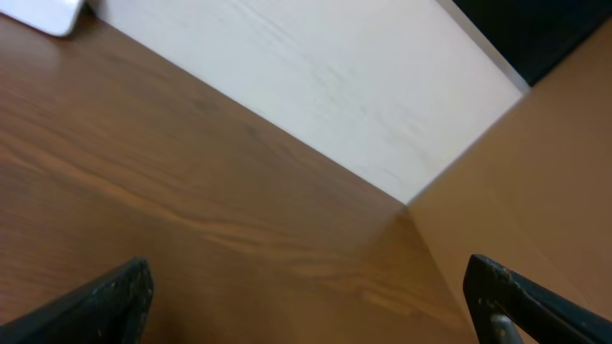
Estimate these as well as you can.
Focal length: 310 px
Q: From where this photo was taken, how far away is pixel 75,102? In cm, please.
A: Somewhere near 33.0 centimetres.
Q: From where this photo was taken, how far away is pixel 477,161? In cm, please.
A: Somewhere near 67.3 centimetres.
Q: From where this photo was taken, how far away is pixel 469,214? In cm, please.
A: Somewhere near 63.2 centimetres.
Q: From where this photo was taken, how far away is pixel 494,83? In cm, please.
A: Somewhere near 62.3 centimetres.
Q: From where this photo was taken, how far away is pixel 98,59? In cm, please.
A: Somewhere near 41.3 centimetres.
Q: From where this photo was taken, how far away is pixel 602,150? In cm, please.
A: Somewhere near 49.3 centimetres.
